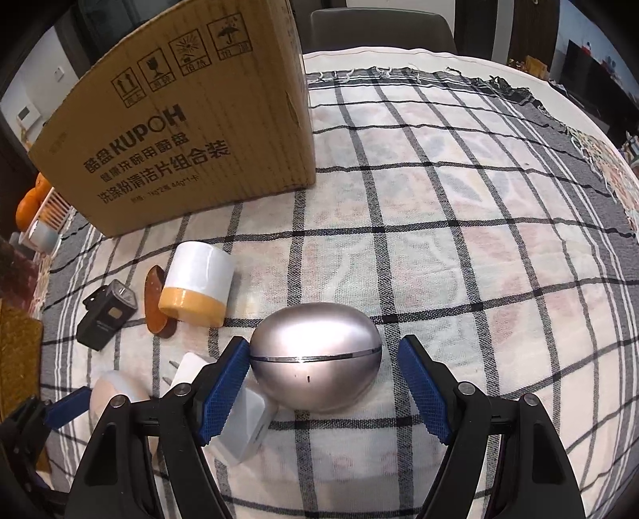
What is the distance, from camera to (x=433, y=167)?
6.68 inches

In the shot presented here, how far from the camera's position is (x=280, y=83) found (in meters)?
0.093

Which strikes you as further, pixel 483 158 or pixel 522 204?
pixel 483 158

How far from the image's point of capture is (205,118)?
0.340 ft

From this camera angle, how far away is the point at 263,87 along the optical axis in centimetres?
9.3

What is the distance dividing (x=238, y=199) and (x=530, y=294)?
0.218 m

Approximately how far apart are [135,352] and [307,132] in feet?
0.649

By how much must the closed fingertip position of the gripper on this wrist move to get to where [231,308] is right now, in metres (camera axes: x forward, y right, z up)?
(0.014, -0.058, 0.016)

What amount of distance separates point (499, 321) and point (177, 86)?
0.719ft

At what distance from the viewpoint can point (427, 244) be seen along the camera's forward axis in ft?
0.468

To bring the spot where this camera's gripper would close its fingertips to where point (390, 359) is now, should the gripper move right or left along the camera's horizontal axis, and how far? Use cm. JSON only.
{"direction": "right", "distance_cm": 3.4}

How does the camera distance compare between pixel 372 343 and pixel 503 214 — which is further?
pixel 503 214

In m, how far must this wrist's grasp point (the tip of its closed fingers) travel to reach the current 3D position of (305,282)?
0.037

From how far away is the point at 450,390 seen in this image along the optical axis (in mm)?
70

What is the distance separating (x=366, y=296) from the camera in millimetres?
135

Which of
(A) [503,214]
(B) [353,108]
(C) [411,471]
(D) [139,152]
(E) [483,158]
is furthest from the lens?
(B) [353,108]

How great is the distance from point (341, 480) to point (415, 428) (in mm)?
47

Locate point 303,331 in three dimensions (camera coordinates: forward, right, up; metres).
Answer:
(0.102, -0.008, -0.024)

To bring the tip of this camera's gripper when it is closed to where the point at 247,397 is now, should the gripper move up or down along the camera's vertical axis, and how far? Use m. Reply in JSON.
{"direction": "down", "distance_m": 0.019}

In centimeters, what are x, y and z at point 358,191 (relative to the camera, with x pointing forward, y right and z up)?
(16.7, 2.5, 5.9)

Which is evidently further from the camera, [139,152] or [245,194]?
[245,194]

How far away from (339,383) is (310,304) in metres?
0.038

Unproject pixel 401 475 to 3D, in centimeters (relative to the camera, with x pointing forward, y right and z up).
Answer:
(9.1, 4.0, -10.3)

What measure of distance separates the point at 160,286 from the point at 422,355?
16.9 cm

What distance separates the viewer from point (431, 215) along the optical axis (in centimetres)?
15.1

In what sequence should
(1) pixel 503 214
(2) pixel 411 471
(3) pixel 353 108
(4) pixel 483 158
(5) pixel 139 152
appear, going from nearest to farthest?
1. (2) pixel 411 471
2. (5) pixel 139 152
3. (1) pixel 503 214
4. (4) pixel 483 158
5. (3) pixel 353 108

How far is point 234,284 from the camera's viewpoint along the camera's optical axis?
15.0 cm
